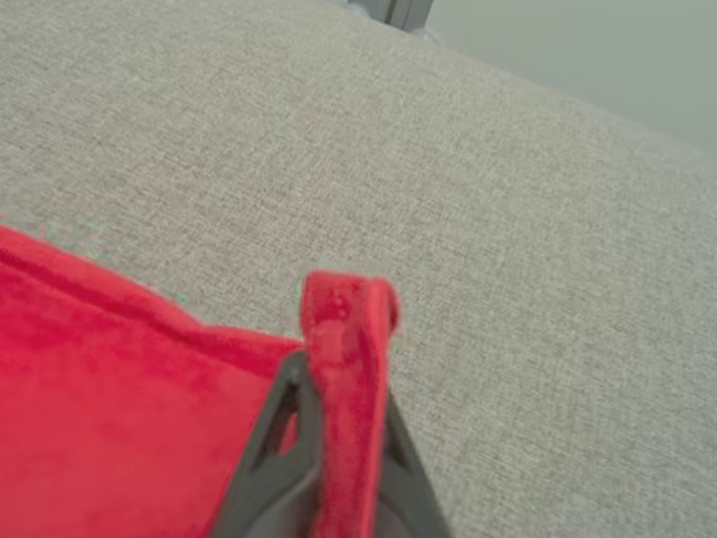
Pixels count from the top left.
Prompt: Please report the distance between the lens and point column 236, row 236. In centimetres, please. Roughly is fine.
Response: 19cm.

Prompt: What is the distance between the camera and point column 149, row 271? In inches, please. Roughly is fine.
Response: 7in.

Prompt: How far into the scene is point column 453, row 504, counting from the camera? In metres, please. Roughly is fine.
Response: 0.15m.

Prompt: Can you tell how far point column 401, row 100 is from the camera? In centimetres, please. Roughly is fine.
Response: 28cm.

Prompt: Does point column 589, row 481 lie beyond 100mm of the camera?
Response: Yes.

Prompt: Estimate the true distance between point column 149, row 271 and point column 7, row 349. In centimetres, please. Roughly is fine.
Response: 4cm.

